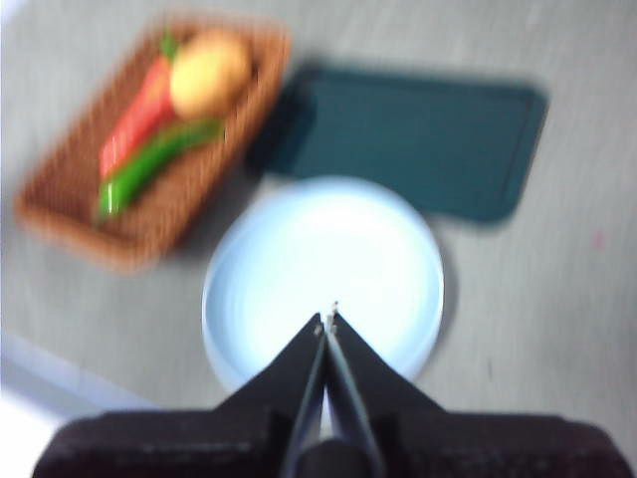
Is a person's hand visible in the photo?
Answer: No, none is visible.
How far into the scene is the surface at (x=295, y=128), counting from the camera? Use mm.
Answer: Around 465 mm.
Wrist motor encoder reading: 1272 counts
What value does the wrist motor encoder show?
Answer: 1272 counts
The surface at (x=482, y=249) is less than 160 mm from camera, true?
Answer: No.
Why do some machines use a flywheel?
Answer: A flywheel stores rotational energy and helps keep the machine's speed steady.
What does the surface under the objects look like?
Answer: A plain grey surface.
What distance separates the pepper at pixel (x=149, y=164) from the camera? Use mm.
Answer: Around 449 mm.
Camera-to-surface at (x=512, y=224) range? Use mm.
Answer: Around 369 mm.
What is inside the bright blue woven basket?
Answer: The woven basket is brown rather than blue, and it holds a red item, a green item and a yellowish one.
